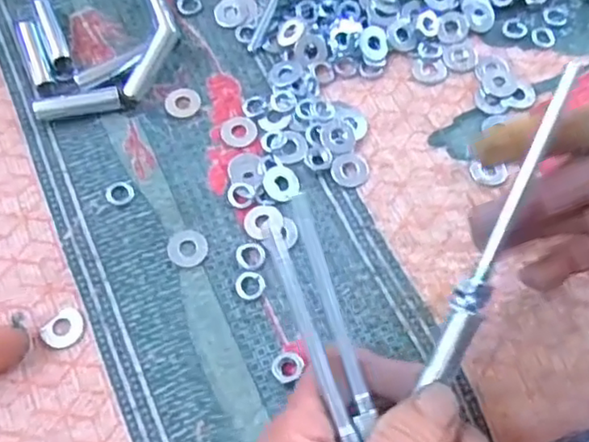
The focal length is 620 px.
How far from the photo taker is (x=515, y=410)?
0.28 metres

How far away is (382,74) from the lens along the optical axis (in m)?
0.34

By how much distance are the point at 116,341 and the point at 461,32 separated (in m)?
0.24

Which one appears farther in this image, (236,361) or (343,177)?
(343,177)

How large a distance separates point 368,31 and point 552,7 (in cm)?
11.0

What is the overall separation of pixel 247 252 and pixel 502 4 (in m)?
0.20

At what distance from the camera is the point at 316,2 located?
1.146 ft

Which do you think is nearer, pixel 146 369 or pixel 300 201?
pixel 146 369

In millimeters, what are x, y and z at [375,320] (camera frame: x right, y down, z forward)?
(37, 46, 286)

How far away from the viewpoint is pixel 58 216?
0.30m

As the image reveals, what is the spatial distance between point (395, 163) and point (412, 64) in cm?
6.2

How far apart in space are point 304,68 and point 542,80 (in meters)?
0.13

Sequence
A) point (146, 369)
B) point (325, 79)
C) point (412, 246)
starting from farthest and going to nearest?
1. point (325, 79)
2. point (412, 246)
3. point (146, 369)

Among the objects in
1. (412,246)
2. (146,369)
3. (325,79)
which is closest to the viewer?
(146,369)

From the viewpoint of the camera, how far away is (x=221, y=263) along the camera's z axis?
11.69 inches

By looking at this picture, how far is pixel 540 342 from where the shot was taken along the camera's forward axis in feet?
0.92

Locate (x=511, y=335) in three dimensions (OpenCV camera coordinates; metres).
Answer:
(0.098, 0.051, 0.281)

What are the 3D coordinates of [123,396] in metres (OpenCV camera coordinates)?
(-0.074, 0.076, 0.271)

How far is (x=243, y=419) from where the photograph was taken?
0.27 metres

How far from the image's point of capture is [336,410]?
231 mm

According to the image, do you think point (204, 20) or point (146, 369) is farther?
point (204, 20)

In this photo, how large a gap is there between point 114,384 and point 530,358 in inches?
7.26

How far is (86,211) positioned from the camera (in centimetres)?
30.2
